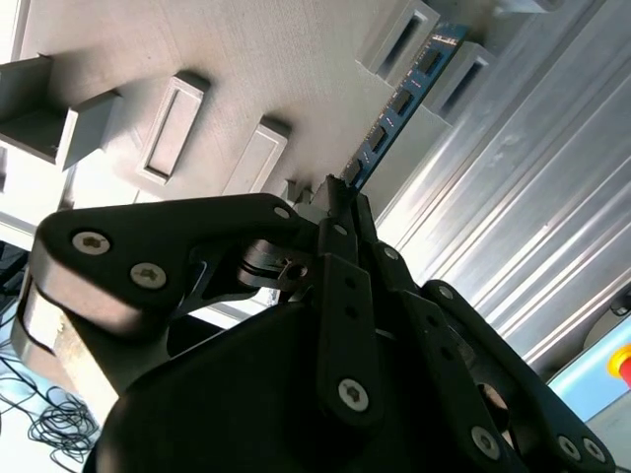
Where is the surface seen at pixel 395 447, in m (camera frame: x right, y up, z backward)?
(0.014, -0.038, -0.068)

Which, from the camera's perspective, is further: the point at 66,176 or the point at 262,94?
the point at 66,176

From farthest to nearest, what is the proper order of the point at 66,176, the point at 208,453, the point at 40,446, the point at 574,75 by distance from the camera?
1. the point at 40,446
2. the point at 66,176
3. the point at 574,75
4. the point at 208,453

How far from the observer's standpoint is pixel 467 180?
236 mm

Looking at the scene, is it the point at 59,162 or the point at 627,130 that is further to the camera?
the point at 627,130

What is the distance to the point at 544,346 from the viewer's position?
1.016ft

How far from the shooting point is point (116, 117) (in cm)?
20.8

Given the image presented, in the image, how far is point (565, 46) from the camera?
199mm

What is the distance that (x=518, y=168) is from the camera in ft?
0.763

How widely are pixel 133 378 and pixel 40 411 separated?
181.6 cm

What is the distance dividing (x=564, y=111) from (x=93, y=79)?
0.254m

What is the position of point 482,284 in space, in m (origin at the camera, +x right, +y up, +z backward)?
(0.120, -0.036, -0.277)

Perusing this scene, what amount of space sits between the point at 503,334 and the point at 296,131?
0.225 meters

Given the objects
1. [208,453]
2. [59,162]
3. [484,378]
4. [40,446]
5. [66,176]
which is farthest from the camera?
[40,446]

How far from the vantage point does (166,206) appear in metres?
0.095

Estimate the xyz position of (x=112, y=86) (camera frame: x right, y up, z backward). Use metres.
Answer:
(-0.104, 0.076, -0.200)

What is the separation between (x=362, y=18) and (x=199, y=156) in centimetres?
11.1

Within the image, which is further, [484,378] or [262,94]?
[262,94]

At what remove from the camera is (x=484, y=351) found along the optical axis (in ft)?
0.344

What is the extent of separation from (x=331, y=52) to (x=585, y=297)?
0.252 metres

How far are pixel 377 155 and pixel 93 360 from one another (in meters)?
0.122

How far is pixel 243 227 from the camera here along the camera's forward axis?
4.07 inches

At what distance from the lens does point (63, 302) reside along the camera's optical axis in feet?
0.236
